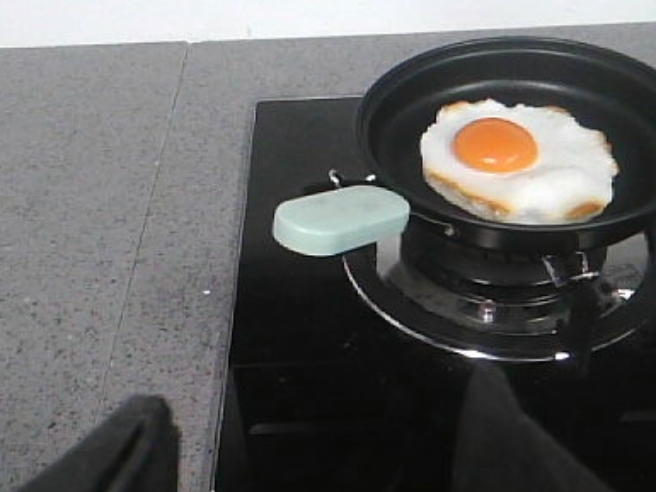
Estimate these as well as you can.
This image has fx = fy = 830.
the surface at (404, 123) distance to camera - 17.4 in
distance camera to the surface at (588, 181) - 15.2 in
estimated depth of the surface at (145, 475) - 4.0 in
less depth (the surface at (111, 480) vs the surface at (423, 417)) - the surface at (111, 480)
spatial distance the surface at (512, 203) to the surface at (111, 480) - 12.1 in
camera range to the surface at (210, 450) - 14.6 in
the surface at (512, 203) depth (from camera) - 14.9 in
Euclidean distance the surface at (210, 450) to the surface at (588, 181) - 8.3 in
